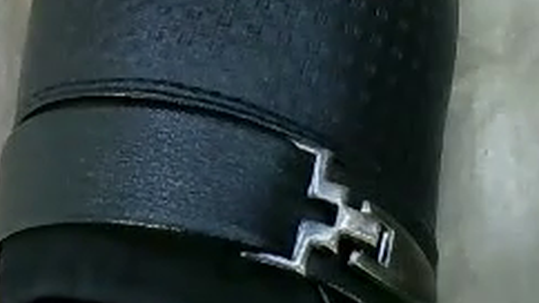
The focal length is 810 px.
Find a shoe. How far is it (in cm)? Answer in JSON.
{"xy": [217, 214], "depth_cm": 11.5}
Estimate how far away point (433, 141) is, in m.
0.153
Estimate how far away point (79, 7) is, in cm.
12.9
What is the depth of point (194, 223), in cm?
11.4
